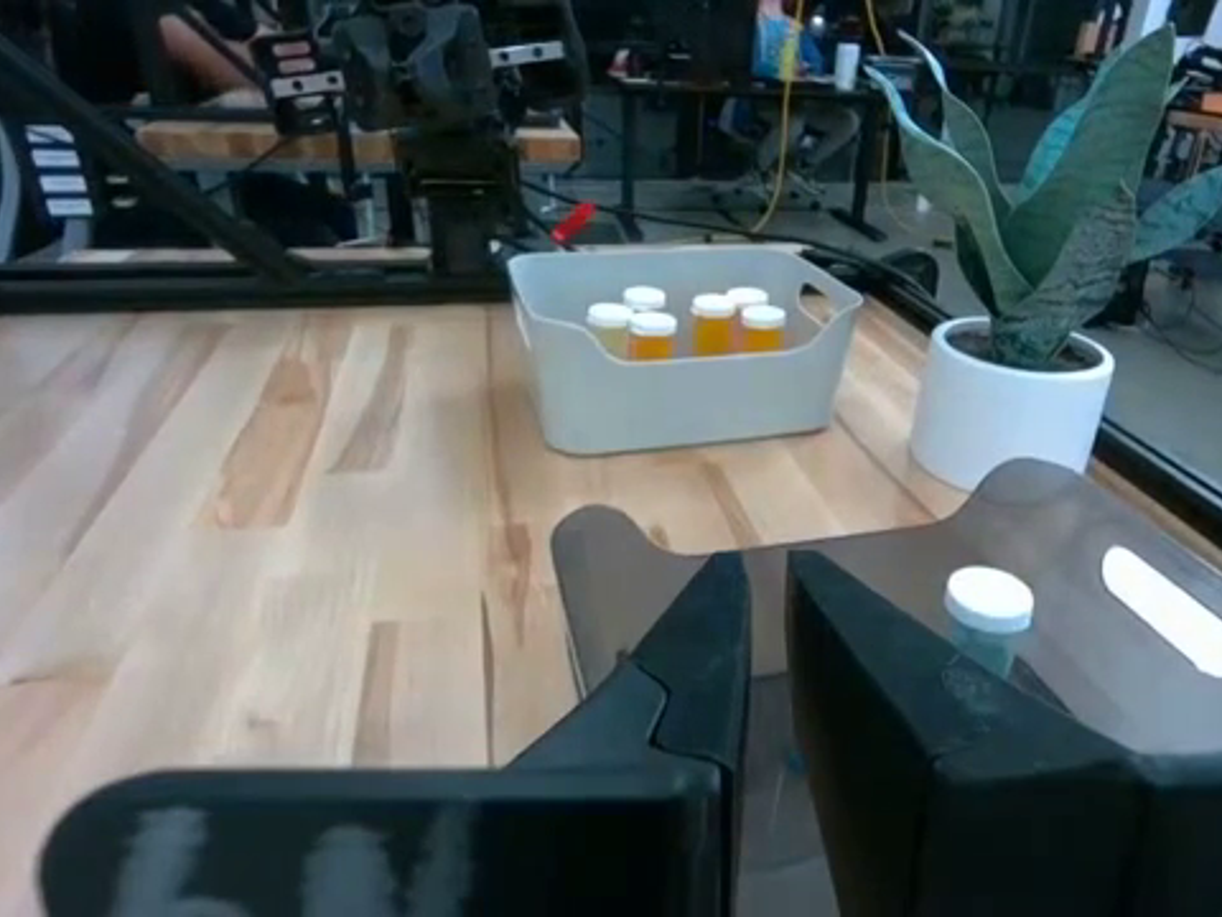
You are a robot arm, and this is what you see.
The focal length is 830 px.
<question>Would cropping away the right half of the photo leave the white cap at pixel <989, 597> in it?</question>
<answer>No</answer>
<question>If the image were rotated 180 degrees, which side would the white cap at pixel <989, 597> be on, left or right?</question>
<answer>Left</answer>
